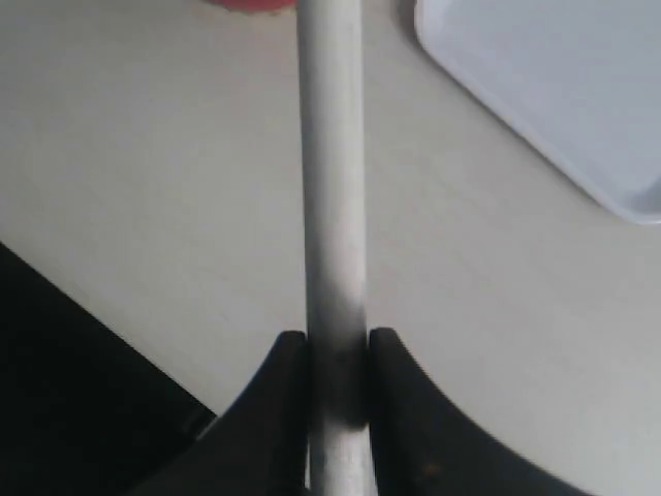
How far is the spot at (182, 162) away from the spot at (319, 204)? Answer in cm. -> 22.9
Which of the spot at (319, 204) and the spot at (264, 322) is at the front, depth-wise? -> spot at (319, 204)
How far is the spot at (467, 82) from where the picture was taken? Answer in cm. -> 29.9
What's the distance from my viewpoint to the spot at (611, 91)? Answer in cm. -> 30.0
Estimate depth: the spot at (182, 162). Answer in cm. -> 31.3
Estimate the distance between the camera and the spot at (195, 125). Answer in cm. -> 31.1
